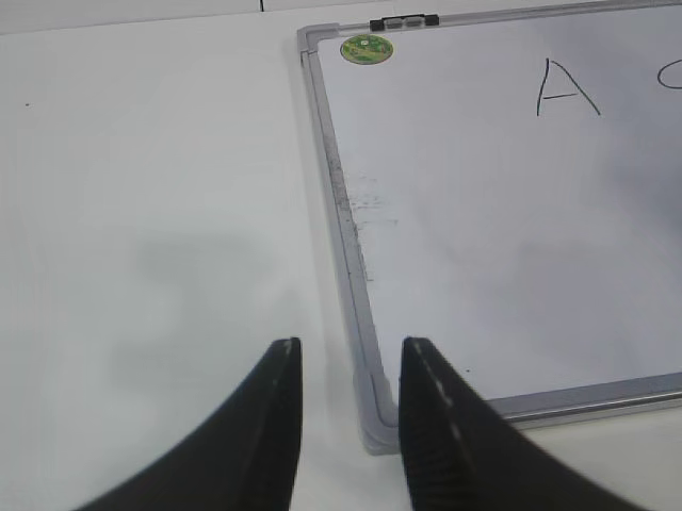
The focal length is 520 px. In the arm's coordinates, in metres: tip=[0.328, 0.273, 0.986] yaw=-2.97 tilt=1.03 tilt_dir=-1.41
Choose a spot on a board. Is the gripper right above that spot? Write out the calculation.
Board: at (426, 224)
Spot straight below the gripper: below the picture
Error right in the picture: about 0.066 m
Error up in the picture: about 0.204 m
Picture right, in the arm's axes = (cos(yaw), sin(yaw)) = (cos(-2.97), sin(-2.97)) = (-0.985, -0.171)
Picture up, in the arm's axes = (-sin(yaw), cos(yaw)) = (0.171, -0.985)
Move = error right * picture right + error up * picture up = 0.066 * (-0.985, -0.171) + 0.204 * (0.171, -0.985) = (-0.030, -0.212) m
Goal = tip + move = (0.328, 0.273) + (-0.030, -0.212) = (0.298, 0.061) m
Length of the move = sqrt((-0.030)^2 + (-0.212)^2) = 0.214 m
Lined up (within 0.02 m)? 0.214 >= 0.02, so no
